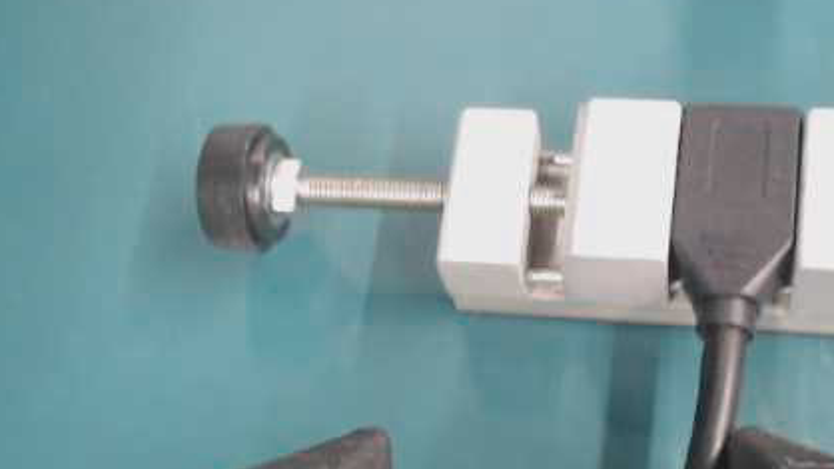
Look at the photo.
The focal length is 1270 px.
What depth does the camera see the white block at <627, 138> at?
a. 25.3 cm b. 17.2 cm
b. 17.2 cm
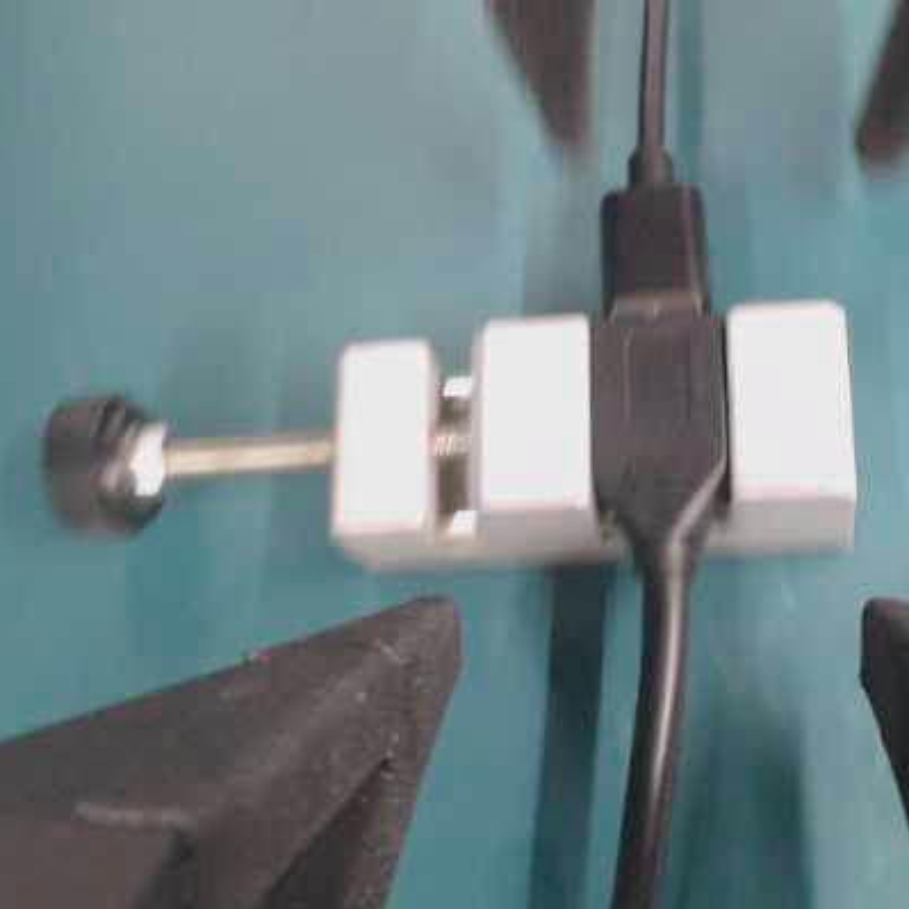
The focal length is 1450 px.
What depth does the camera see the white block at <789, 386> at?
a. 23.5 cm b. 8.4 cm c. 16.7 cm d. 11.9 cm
c. 16.7 cm
